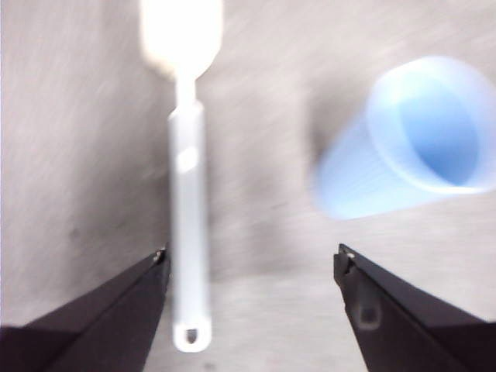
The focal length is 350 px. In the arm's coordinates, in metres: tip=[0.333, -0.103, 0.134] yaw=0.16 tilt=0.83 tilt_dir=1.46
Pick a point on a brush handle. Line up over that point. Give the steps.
Brush handle: pixel (187, 233)
Spot straight below the gripper: (205, 297)
Gap right in the image ≈ -0.015 m
Gap up in the image ≈ 0.039 m
Image right, in the arm's axes = (cos(yaw), sin(yaw)) = (cos(0.16), sin(0.16)) = (0.987, 0.159)
Image up, in the arm's axes = (-sin(yaw), cos(yaw)) = (-0.159, 0.987)
Move = gap right × image right + gap up × image up = -0.015 × (0.987, 0.159) + 0.039 × (-0.159, 0.987) = (-0.021, 0.036) m
Target = tip + move = (0.333, -0.103) + (-0.021, 0.036) = (0.312, -0.067) m
Length of the move = √((-0.021)² + 0.036²) = 0.042 m
Lined up before moving (within 0.02 m)? 0.042 ≥ 0.02, so no
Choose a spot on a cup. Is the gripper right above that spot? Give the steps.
Cup: pixel (411, 148)
Spot straight below the gripper: (205, 297)
Gap right in the image ≈ 0.142 m
Gap up in the image ≈ 0.105 m
Image right, in the arm's axes = (cos(yaw), sin(yaw)) = (cos(0.16), sin(0.16)) = (0.987, 0.159)
Image up, in the arm's axes = (-sin(yaw), cos(yaw)) = (-0.159, 0.987)
Move = gap right × image right + gap up × image up = 0.142 × (0.987, 0.159) + 0.105 × (-0.159, 0.987) = (0.123, 0.126) m
Target = tip + move = (0.333, -0.103) + (0.123, 0.126) = (0.456, 0.023) m
Length of the move = √(0.123² + 0.126²) = 0.176 m
Lined up (within 0.02 m)? 0.176 ≥ 0.02, so no
